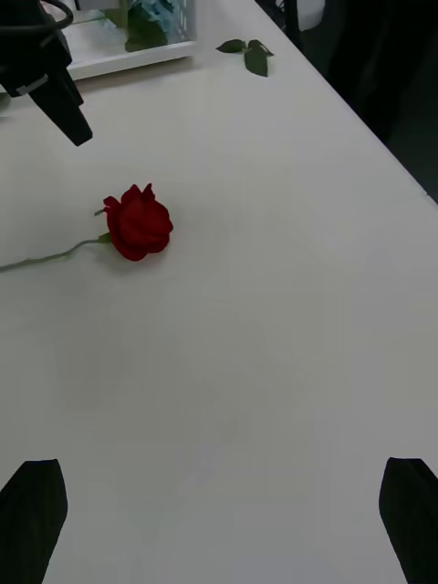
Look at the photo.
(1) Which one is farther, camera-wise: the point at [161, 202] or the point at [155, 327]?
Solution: the point at [161, 202]
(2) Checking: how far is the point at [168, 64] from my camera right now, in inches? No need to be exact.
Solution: roughly 27 inches
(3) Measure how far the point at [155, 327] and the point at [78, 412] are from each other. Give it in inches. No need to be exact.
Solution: roughly 5 inches
